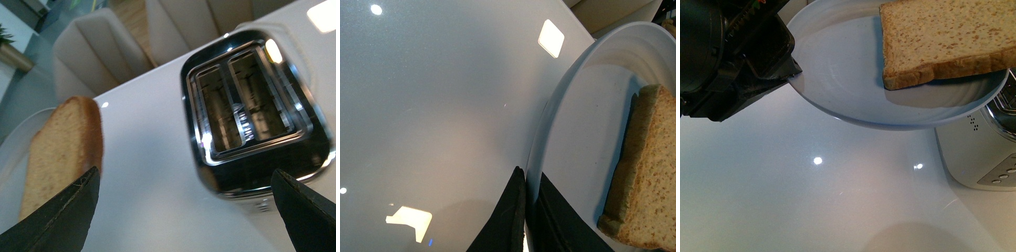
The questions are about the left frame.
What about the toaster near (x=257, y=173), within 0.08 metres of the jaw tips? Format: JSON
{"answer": false}
